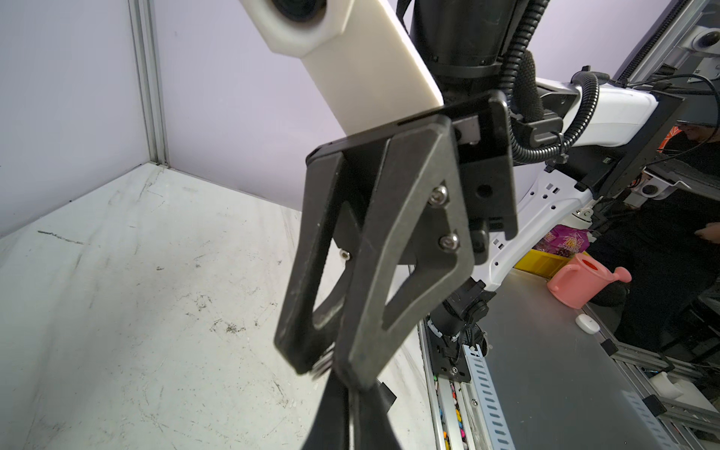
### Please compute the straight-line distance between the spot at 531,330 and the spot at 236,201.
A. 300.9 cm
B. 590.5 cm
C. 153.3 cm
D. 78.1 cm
D

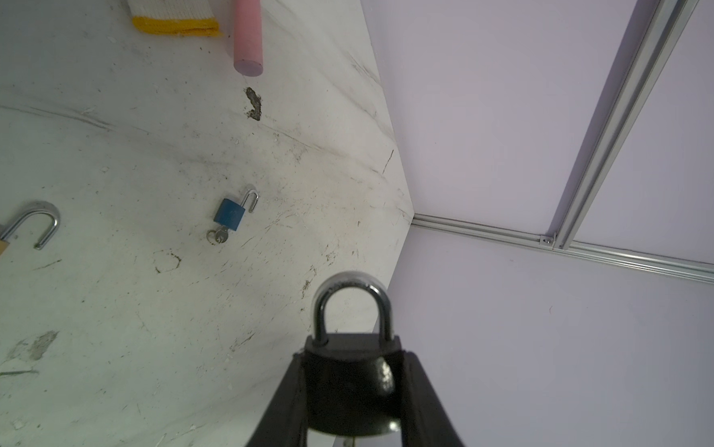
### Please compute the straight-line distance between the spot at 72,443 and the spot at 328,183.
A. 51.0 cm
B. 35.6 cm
B

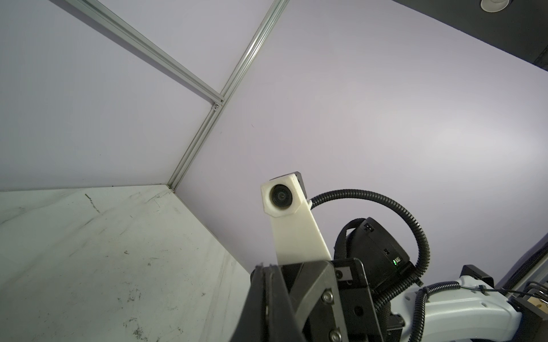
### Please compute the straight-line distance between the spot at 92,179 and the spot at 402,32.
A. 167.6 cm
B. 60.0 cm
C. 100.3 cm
C

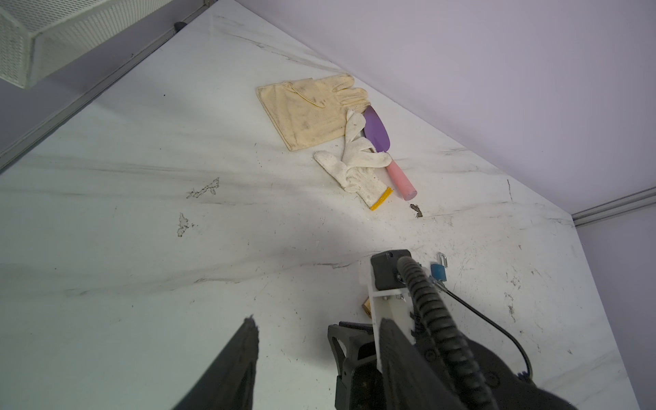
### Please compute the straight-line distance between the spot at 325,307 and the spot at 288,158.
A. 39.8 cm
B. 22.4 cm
B

